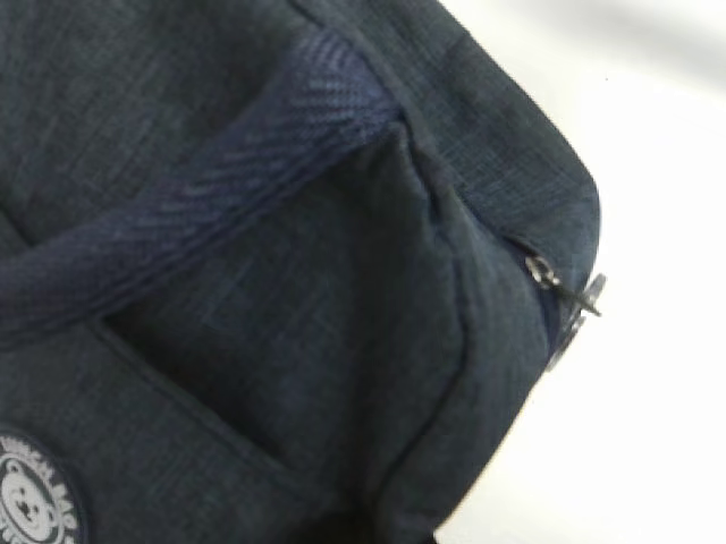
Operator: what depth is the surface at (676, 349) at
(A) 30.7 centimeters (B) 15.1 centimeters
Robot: A
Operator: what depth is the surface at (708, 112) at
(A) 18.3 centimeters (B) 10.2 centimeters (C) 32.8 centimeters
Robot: C
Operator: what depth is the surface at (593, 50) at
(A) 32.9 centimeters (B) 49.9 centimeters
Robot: A
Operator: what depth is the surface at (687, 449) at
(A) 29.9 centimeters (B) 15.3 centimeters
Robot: A
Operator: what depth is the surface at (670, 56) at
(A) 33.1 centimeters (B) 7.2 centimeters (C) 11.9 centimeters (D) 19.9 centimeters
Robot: A
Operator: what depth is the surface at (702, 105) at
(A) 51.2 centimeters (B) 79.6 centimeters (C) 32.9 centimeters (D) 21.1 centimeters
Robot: C
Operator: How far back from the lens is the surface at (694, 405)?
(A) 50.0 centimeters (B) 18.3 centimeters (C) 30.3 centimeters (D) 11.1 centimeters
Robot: C
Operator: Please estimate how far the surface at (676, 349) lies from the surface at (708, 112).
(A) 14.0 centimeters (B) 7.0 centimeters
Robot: A
